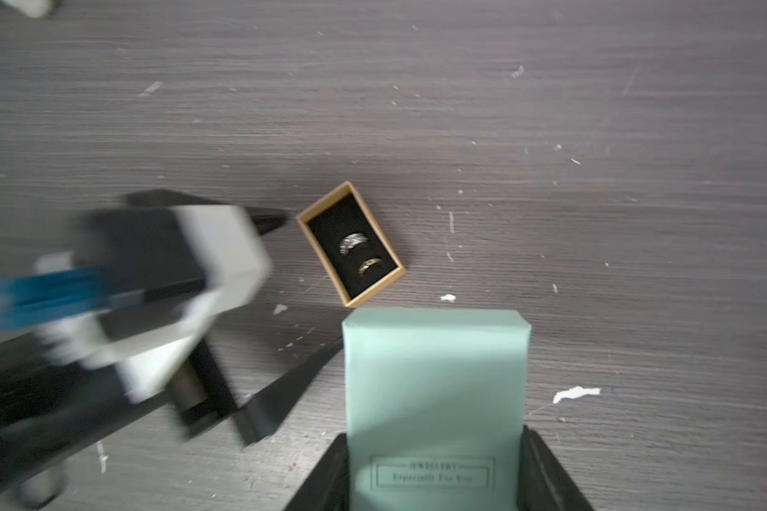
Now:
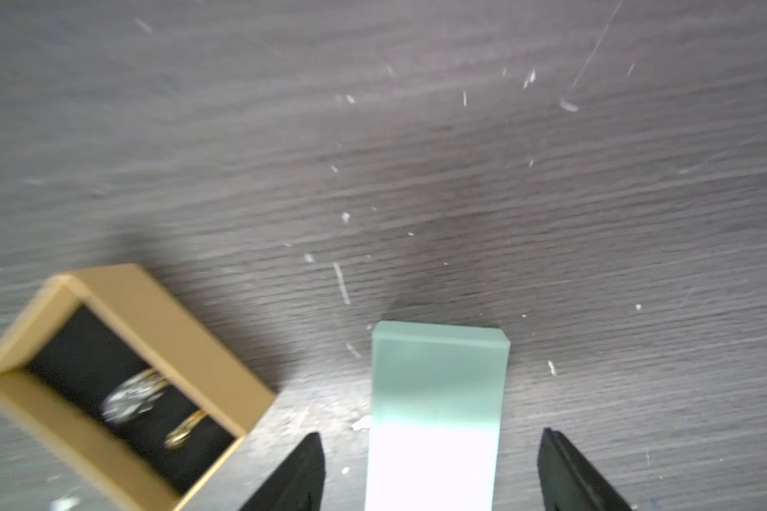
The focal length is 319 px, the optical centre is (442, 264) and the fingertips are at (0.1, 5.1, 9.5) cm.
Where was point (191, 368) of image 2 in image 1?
[383, 235]
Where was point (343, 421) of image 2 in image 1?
[435, 294]
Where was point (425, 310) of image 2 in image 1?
[491, 243]
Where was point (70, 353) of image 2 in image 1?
[327, 220]
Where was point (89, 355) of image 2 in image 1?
[336, 221]
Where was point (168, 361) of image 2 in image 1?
[377, 228]
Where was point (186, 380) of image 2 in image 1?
[383, 238]
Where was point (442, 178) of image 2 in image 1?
[510, 182]
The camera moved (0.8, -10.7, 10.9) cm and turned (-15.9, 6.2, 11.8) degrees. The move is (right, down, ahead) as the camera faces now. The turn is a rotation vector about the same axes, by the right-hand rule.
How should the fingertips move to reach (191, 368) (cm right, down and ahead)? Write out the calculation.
In image 1: (383, 235)
Lens distortion: small
Corrected for the turn = (383, 235) rotated by (15.9, -6.2, -11.8) degrees = (327, 157)
Parallax in y = 157 − 368 = -211 px
Pixels from centre = 157 − 264 = -107 px
Depth = (focal length × move down − pixels from centre × move ahead) / parallax = (319 × (-10.7) − (-107) × 10.9) / (-211) = (-3413.3 − (-1166.3)) / (-211) = -2247 / (-211) = 10.6 cm
Right of the camera ≈ -8.3 cm
Down from the camera ≈ 3.2 cm
Offset = (right, down, depth) − fingertips = (-8.3, 3.2, 10.6) − (0.1, 5.1, 9.5) = (-8.4, -1.9, 1.1) cm
If I closed now, would that point be between the fingertips? no
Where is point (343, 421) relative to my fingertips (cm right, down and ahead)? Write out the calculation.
In image 1: (435, 294)
Lens distortion: small
Corrected for the turn = (435, 294) rotated by (15.9, -6.2, -11.8) degrees = (397, 210)
Parallax in y = 210 − 421 = -211 px
Pixels from centre = 210 − 264 = -54 px
Depth = (focal length × move down − pixels from centre × move ahead) / parallax = (319 × (-10.7) − (-54) × 10.9) / (-211) = (-3413.3 − (-588.6)) / (-211) = -2824.7 / (-211) = 13.4 cm
Right of the camera ≈ -4.1 cm
Down from the camera ≈ 6.2 cm
Offset = (right, down, depth) − fingertips = (-4.1, 6.2, 13.4) − (0.1, 5.1, 9.5) = (-4.2, 1.1, 3.9) cm
If I closed now, would that point be between the fingertips? no
